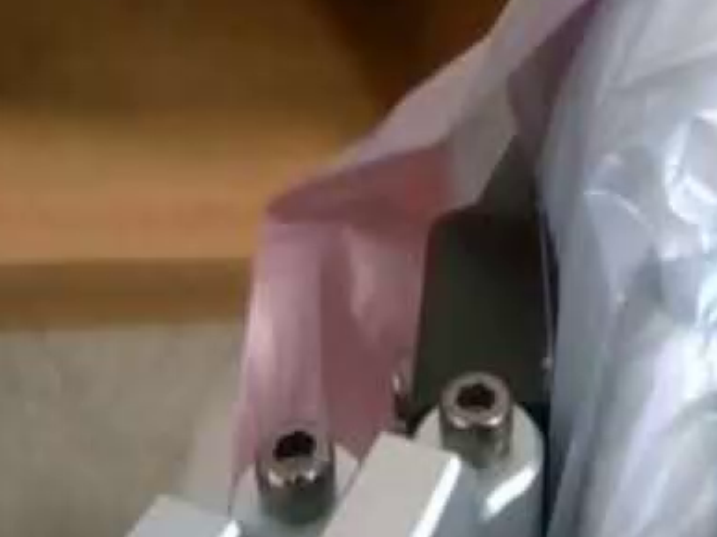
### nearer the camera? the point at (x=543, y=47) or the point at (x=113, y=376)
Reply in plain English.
The point at (x=543, y=47), I think.

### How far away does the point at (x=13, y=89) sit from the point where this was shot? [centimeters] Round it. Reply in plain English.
Roughly 57 cm from the viewpoint.

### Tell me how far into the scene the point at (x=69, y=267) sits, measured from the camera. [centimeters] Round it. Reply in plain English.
Roughly 53 cm.

